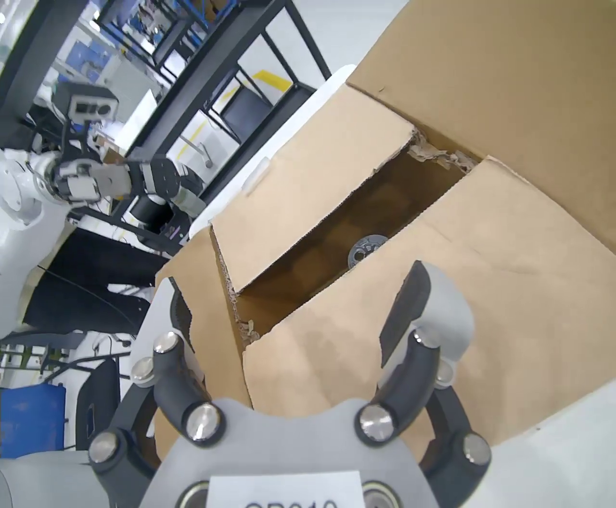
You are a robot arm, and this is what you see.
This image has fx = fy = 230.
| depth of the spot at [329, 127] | 232 mm. |
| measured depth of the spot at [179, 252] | 324 mm. |
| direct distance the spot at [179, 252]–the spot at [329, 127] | 256 mm. |
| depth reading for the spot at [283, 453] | 53 mm. |
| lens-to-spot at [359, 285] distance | 163 mm. |
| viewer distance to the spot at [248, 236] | 267 mm. |
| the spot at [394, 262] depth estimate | 153 mm. |
